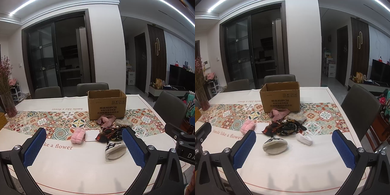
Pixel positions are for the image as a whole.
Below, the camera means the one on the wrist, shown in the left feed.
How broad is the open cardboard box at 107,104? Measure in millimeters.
I'd say 234 millimeters.
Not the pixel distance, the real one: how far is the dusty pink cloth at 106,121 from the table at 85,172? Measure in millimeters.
It's about 298 millimeters.
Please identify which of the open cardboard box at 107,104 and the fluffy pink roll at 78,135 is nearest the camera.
The fluffy pink roll is closer to the camera.
